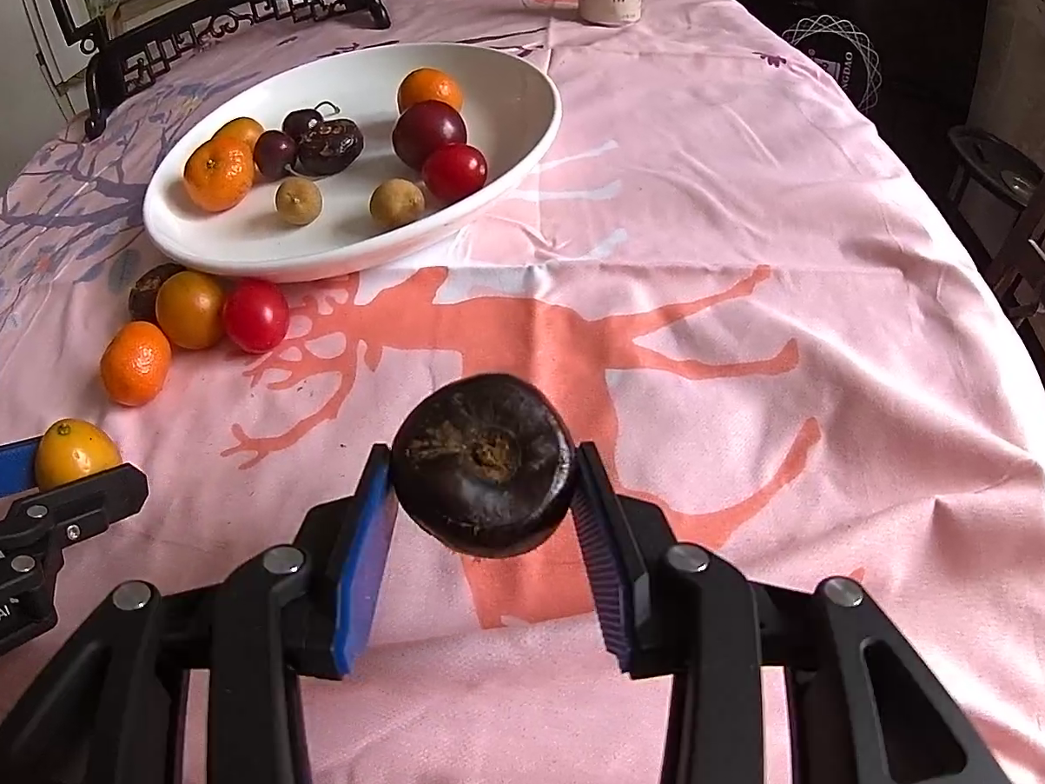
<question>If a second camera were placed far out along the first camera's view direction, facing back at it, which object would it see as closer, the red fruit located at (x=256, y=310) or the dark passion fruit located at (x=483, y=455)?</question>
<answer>the red fruit</answer>
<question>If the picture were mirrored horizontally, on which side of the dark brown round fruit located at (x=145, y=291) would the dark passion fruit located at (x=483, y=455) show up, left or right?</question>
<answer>left</answer>
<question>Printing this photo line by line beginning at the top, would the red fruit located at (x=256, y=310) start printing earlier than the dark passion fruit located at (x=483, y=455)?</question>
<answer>yes</answer>
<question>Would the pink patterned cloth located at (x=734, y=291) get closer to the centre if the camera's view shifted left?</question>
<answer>no</answer>
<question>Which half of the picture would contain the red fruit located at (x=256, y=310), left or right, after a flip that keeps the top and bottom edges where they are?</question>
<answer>right</answer>
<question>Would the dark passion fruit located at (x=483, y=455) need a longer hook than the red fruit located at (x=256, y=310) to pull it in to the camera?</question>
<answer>no</answer>
